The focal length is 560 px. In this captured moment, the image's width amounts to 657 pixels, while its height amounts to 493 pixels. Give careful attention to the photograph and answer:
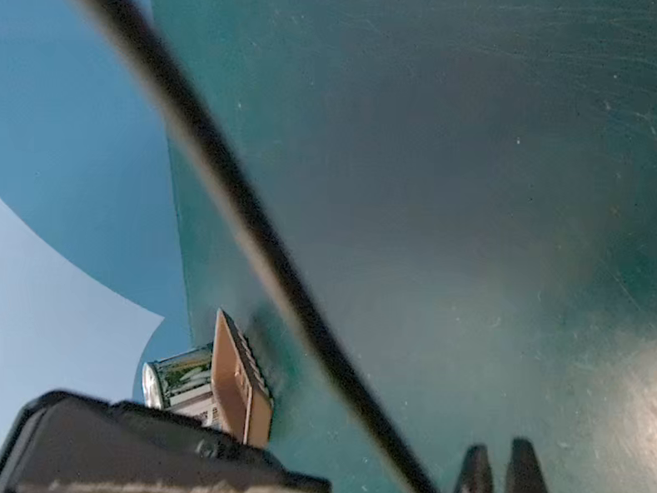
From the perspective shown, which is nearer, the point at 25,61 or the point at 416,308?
the point at 416,308

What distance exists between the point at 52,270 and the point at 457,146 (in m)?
0.606

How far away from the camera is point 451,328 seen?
26.9 centimetres

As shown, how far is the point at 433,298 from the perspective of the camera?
27.9cm

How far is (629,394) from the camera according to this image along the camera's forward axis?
182mm

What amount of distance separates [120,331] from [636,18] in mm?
712

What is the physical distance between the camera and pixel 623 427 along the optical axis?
7.34 inches

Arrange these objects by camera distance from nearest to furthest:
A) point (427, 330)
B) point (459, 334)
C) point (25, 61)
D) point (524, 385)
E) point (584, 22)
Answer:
point (584, 22) < point (524, 385) < point (459, 334) < point (427, 330) < point (25, 61)

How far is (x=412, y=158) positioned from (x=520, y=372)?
108 mm

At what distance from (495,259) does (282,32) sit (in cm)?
23.0

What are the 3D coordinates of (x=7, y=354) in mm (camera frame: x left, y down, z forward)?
(320, 98, 734)

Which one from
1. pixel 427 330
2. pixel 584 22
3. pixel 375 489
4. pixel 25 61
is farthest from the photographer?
pixel 25 61

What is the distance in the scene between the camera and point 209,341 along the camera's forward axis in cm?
68.7

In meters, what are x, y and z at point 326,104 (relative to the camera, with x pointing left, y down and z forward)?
(-0.001, -0.081, 0.347)

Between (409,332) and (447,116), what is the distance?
0.114m

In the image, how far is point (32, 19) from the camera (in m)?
0.703

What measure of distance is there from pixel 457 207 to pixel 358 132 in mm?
90

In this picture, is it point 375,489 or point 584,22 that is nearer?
point 584,22

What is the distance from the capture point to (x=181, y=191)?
0.705 m

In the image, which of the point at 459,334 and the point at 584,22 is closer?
the point at 584,22

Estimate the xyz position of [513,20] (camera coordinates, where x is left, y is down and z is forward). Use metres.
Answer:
(-0.070, -0.081, 0.198)

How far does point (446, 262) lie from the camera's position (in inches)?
10.36

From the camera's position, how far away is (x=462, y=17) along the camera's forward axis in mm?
224
